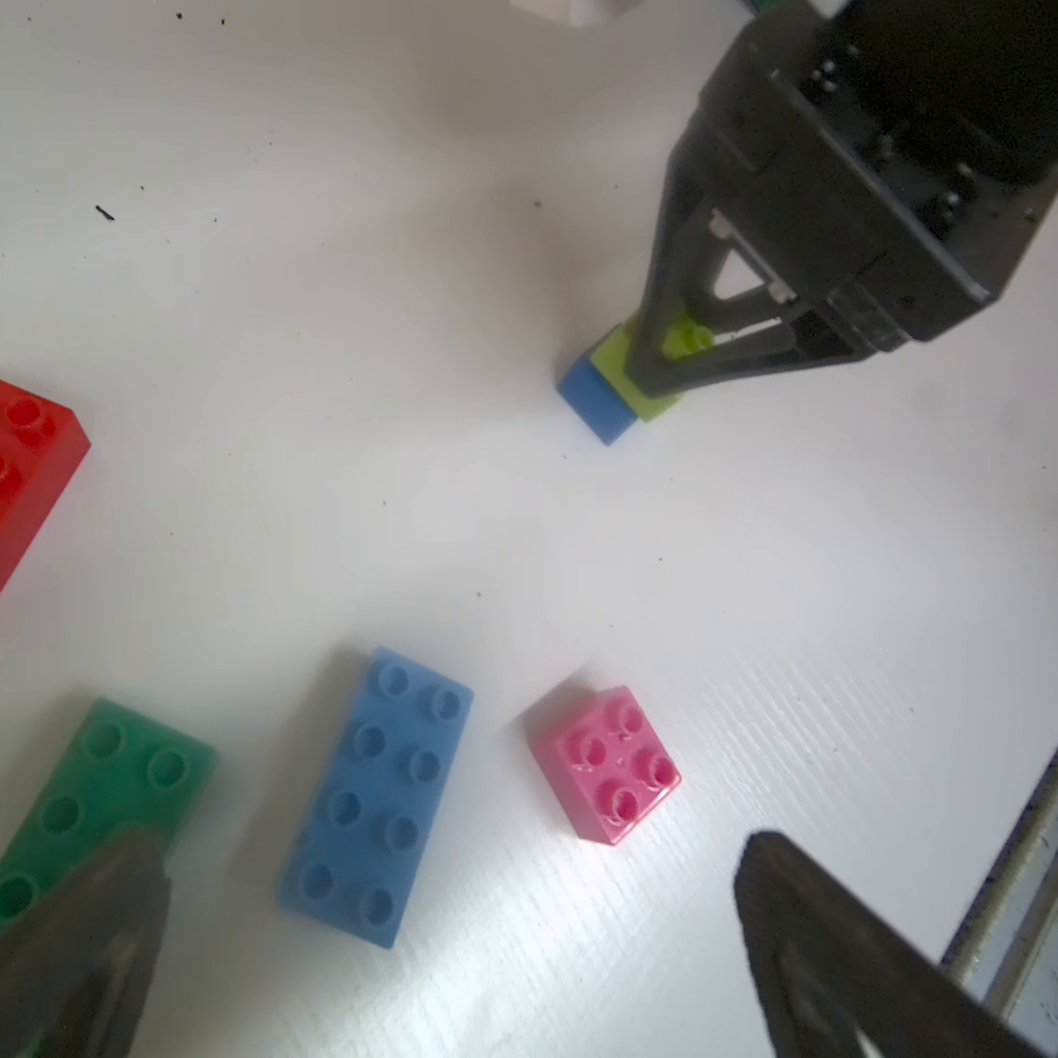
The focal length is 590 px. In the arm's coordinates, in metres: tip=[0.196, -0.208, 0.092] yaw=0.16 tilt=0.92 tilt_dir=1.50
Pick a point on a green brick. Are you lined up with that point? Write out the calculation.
Green brick: at (129, 777)
Going straight down, the gripper lands at: (381, 841)
Offset right in the picture ≈ -0.061 m
Offset up in the picture ≈ 0.014 m
Picture right, in the arm's axes = (cos(yaw), sin(yaw)) = (cos(0.16), sin(0.16)) = (0.987, 0.159)
Picture up, in the arm's axes = (-sin(yaw), cos(yaw)) = (-0.159, 0.987)
Move = offset right · picture right + offset up · picture up = -0.061 · (0.987, 0.159) + 0.014 · (-0.159, 0.987) = (-0.062, 0.004) m
Goal = tip + move = (0.196, -0.208) + (-0.062, 0.004) = (0.134, -0.204) m
Distance to move = √((-0.062)² + 0.004²) = 0.062 m
Lined up (within 0.02 m)? 0.062 ≥ 0.02, so no
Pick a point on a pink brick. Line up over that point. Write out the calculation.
Pink brick: at (605, 762)
Going straight down, the gripper lands at: (381, 841)
Offset right in the picture ≈ 0.065 m
Offset up in the picture ≈ 0.019 m
Picture right, in the arm's axes = (cos(yaw), sin(yaw)) = (cos(0.16), sin(0.16)) = (0.987, 0.159)
Picture up, in the arm's axes = (-sin(yaw), cos(yaw)) = (-0.159, 0.987)
Move = offset right · picture right + offset up · picture up = 0.065 · (0.987, 0.159) + 0.019 · (-0.159, 0.987) = (0.061, 0.029) m
Goal = tip + move = (0.196, -0.208) + (0.061, 0.029) = (0.257, -0.179) m
Distance to move = √(0.061² + 0.029²) = 0.068 m
Lined up already (within 0.02 m)? 0.068 ≥ 0.02, so no
